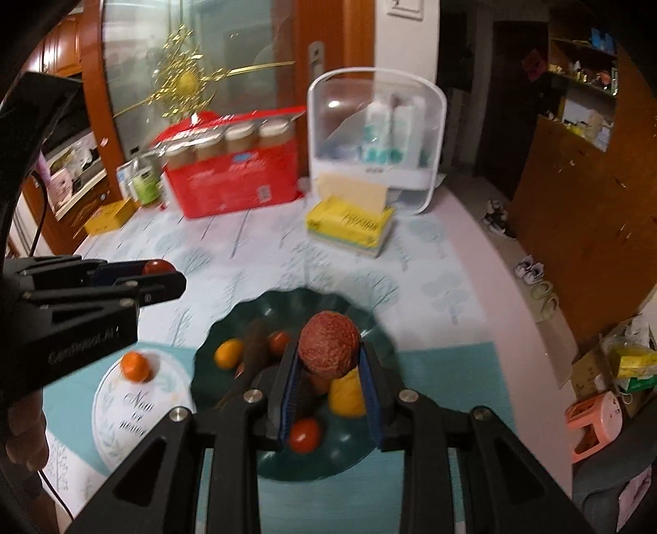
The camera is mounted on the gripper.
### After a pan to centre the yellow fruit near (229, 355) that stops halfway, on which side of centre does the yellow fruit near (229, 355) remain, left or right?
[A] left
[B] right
[A] left

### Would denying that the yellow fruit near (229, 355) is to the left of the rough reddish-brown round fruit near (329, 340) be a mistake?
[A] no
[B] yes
[B] yes

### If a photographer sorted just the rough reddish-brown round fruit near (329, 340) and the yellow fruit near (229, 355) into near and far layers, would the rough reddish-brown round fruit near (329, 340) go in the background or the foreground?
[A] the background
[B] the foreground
[B] the foreground

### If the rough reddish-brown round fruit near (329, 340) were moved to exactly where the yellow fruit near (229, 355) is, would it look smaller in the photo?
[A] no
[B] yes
[B] yes

